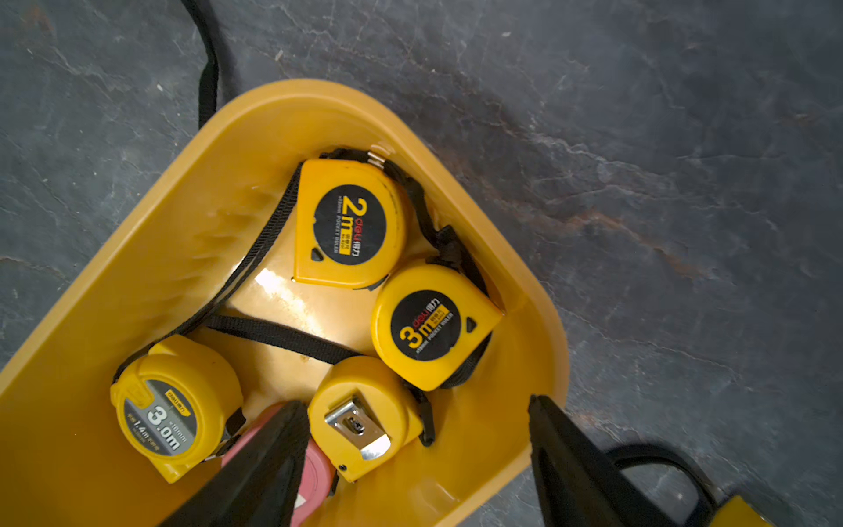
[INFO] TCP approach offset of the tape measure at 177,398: 4.0 cm
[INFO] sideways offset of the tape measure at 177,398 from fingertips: left by 12.2 cm
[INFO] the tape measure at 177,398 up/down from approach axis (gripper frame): down by 3.9 cm
